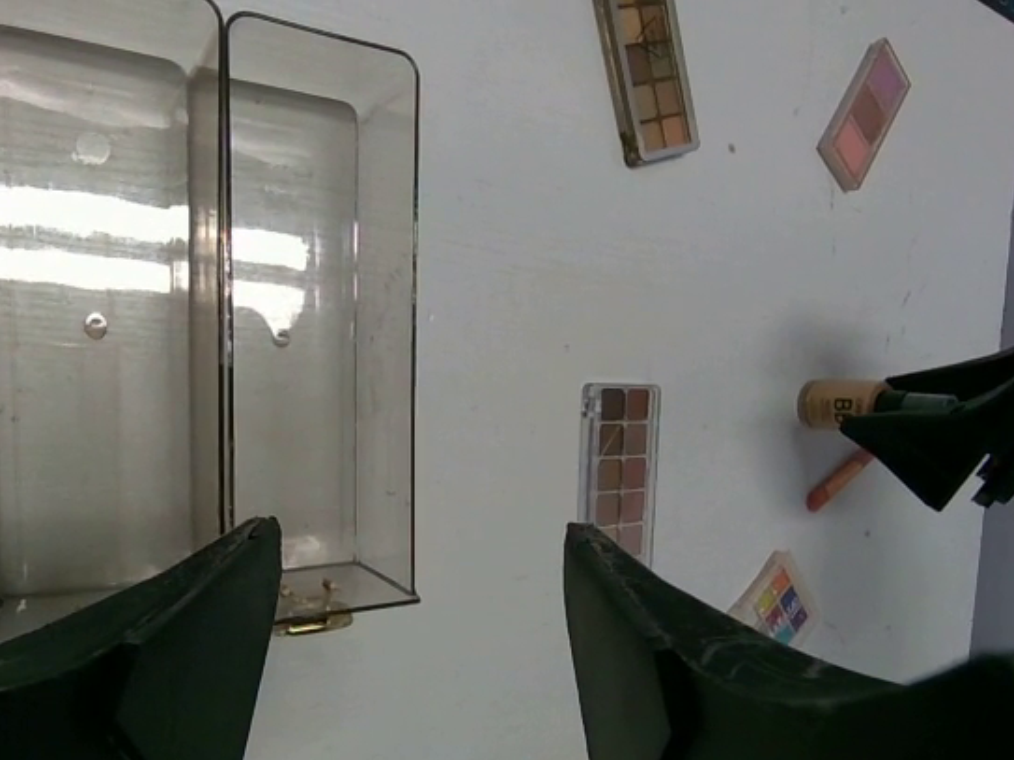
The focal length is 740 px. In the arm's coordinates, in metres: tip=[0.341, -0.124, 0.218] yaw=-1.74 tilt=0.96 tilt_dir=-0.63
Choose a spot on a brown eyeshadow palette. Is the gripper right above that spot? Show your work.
Brown eyeshadow palette: pixel (639, 30)
Where the gripper would land: (190, 468)
Error right in the image ≈ 0.248 m
Error up in the image ≈ 0.244 m
Image right, in the arm's axes = (cos(yaw), sin(yaw)) = (cos(-1.74), sin(-1.74)) = (-0.168, -0.986)
Image up, in the arm's axes = (-sin(yaw), cos(yaw)) = (0.986, -0.168)
Move = error right * image right + error up * image up = 0.248 * (-0.168, -0.986) + 0.244 * (0.986, -0.168) = (0.199, -0.286) m
Target = tip + move = (0.341, -0.124) + (0.199, -0.286) = (0.540, -0.410) m
Length of the move = sqrt(0.199^2 + (-0.286)^2) = 0.348 m
Lined up (within 0.02 m)? 0.348 >= 0.02, so no
